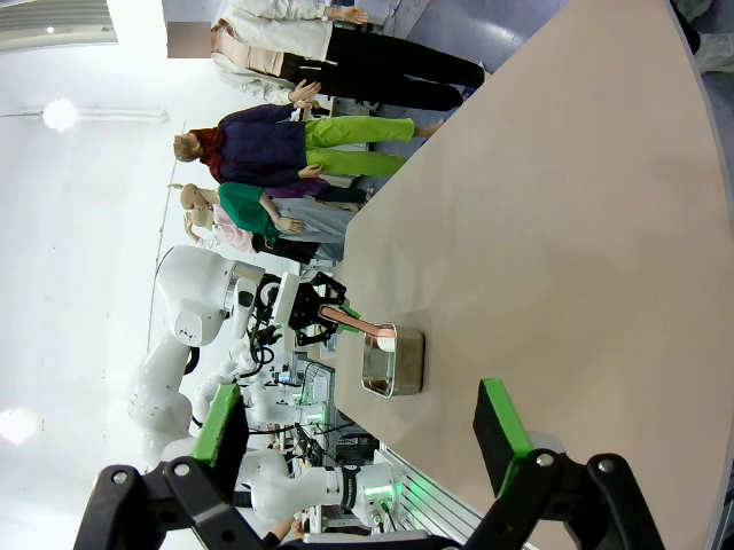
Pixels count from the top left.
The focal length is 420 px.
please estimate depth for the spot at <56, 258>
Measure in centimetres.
365.6 cm
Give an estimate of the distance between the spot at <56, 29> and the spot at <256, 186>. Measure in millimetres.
2871 mm
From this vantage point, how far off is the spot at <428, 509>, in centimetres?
87.3 cm
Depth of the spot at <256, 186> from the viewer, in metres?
2.659 m
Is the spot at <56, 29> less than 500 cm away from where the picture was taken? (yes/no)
Yes
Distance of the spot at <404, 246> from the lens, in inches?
32.7 in
